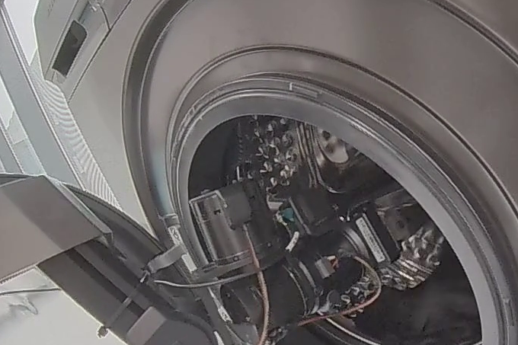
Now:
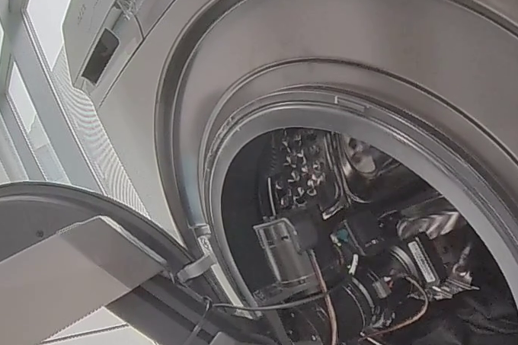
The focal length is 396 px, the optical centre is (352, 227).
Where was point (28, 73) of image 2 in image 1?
[5, 67]
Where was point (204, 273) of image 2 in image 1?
[174, 263]
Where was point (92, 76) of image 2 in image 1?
[62, 68]
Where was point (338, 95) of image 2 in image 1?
[293, 82]
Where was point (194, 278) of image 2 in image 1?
[165, 267]
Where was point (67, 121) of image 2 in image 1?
[45, 117]
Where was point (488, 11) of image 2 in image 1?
out of view
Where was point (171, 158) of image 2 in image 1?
[140, 149]
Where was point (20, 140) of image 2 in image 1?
out of view
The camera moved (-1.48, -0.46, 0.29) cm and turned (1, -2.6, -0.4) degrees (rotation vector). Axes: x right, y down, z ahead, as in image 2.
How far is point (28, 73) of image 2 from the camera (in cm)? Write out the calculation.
Same point in image 1: (5, 67)
Lens distortion: too large to triangulate
Estimated depth ≈ 195.1 cm
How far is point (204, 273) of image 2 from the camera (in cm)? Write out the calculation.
Same point in image 1: (174, 263)
Lens distortion: too large to triangulate
Estimated depth ≈ 42.4 cm
